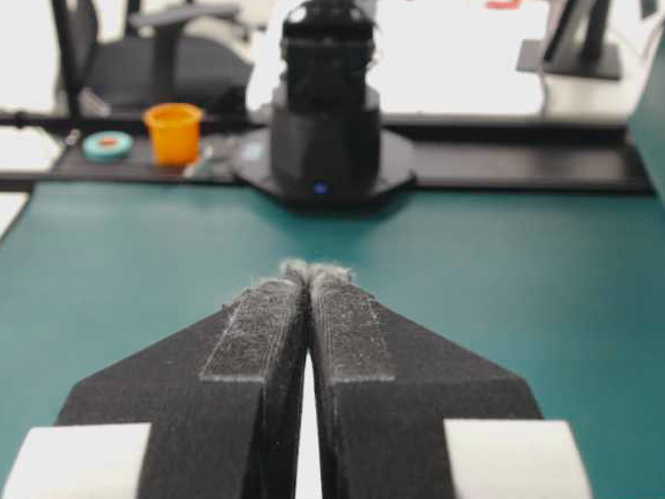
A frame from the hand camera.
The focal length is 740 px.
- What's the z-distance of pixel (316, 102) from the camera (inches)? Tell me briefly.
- Relative to the camera, pixel (316, 102) sits at a depth of 30 inches.
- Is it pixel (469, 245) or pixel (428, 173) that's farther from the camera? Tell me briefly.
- Seen from the camera, of pixel (469, 245) and pixel (428, 173) the further one is pixel (428, 173).
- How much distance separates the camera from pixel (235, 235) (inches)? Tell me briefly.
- Pixel (235, 235) has a depth from the camera of 29 inches.
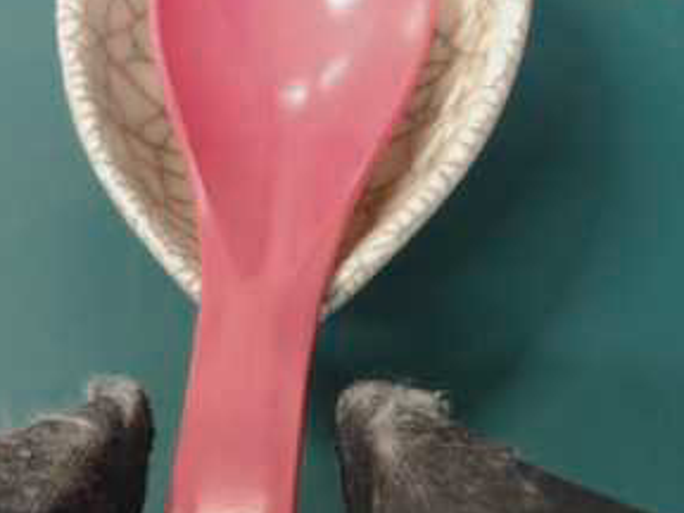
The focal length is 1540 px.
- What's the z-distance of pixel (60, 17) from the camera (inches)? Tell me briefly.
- Relative to the camera, pixel (60, 17) sits at a depth of 8 inches.
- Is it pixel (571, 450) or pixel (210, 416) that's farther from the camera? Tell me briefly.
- Seen from the camera, of pixel (571, 450) and pixel (210, 416) the further one is pixel (571, 450).
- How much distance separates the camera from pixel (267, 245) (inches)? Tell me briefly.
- Pixel (267, 245) has a depth from the camera of 7 inches.
